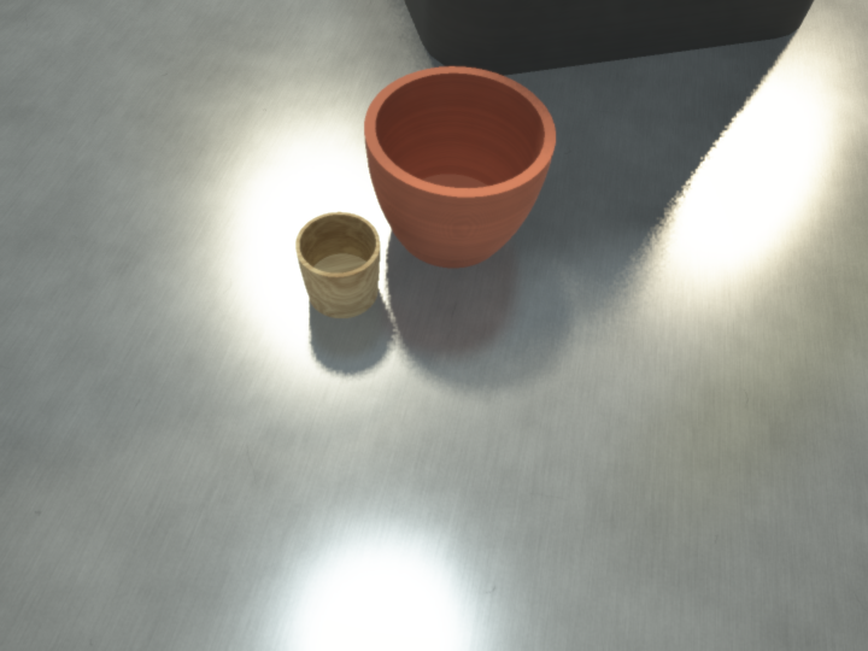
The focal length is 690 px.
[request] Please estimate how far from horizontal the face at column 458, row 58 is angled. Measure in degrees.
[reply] Approx. 90°.
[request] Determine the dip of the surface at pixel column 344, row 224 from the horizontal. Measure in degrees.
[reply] Approx. 89°.
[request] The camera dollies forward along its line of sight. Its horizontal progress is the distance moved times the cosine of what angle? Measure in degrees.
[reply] Approx. 57°.
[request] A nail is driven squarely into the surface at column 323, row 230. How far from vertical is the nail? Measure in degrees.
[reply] Approx. 88°.
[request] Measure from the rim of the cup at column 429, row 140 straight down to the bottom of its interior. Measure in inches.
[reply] Approx. 2 inches.
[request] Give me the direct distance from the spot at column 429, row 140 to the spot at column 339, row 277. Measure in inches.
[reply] Approx. 4 inches.
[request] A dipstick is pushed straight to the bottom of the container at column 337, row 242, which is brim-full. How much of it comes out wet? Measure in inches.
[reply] Approx. 1 inch.
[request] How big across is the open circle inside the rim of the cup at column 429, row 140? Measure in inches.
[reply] Approx. 3 inches.
